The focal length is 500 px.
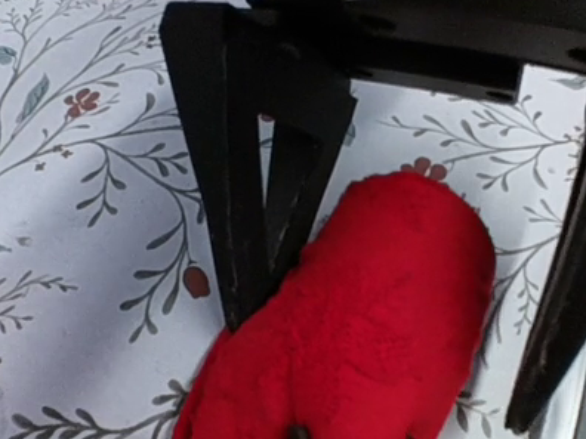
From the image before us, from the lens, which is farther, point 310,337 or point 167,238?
point 167,238

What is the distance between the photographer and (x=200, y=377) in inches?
4.68

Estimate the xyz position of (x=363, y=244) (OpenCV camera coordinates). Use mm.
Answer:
(14, 5, 99)

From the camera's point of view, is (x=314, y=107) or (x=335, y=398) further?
(x=314, y=107)

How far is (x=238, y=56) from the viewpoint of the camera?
0.099 m

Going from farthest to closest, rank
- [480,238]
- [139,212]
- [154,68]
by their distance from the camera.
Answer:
[154,68]
[139,212]
[480,238]

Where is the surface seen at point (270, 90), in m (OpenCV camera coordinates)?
(-0.005, -0.029, 0.110)

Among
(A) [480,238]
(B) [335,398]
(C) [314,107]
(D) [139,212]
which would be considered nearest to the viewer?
(B) [335,398]

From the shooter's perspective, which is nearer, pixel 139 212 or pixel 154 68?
pixel 139 212

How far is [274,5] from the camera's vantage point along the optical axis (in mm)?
110

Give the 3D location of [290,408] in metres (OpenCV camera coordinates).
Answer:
(-0.001, 0.036, 0.091)

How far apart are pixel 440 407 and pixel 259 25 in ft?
0.288

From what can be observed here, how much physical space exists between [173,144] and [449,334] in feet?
0.378

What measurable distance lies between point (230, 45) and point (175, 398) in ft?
0.277

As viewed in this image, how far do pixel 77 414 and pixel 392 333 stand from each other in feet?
0.270

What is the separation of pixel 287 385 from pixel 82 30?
191 millimetres

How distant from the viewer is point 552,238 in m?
0.160

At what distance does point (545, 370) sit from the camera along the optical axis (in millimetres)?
83

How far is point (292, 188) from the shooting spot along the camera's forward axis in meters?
0.135

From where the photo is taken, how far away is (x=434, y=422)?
94 mm

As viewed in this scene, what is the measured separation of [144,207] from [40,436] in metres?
0.075

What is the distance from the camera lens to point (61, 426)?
11.2 cm

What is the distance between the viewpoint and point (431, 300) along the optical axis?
94 millimetres
